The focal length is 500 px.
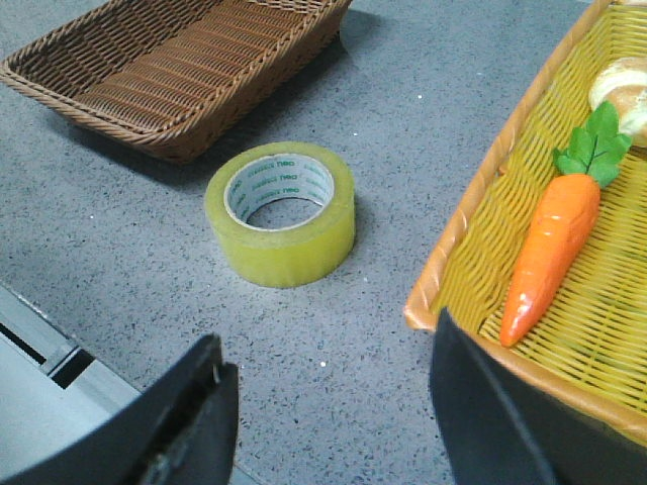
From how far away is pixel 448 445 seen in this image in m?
0.104

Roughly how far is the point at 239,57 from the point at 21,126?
24.2 cm

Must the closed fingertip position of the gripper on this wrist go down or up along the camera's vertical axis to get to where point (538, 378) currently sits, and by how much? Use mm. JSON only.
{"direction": "down", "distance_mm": 37}

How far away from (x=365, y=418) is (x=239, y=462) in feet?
0.255

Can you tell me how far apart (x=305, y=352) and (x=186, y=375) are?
0.247m

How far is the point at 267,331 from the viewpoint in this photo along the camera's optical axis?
34.5 centimetres

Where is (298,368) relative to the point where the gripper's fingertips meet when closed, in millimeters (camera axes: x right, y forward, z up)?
(-17, 209, -58)

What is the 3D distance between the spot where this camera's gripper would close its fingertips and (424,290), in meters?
0.167

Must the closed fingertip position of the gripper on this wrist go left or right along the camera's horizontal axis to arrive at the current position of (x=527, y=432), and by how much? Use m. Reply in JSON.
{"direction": "right", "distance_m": 0.026}

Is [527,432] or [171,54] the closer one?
[527,432]

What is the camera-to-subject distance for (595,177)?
364 millimetres

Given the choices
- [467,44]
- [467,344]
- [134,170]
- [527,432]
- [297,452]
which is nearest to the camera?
[527,432]

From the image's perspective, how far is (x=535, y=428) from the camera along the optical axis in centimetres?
7.2

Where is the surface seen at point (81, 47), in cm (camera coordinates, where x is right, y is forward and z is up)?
(-25.5, 53.6, 19.5)

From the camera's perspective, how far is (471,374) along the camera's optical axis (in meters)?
0.089

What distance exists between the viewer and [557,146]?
400 millimetres

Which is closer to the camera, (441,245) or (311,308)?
(441,245)

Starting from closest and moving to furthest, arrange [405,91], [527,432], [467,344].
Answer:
1. [527,432]
2. [467,344]
3. [405,91]

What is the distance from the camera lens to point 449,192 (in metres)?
0.416

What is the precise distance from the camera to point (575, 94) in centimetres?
41.8

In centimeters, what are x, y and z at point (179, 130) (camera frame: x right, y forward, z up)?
(-11.2, 39.8, 8.0)

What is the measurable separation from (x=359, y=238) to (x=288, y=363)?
116 millimetres

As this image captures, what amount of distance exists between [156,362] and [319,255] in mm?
132

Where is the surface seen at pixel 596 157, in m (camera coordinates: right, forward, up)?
(0.203, 0.368, 0.054)

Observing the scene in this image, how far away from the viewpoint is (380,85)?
0.526 meters

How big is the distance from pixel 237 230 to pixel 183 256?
0.076 metres

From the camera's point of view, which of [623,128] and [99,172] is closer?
[623,128]
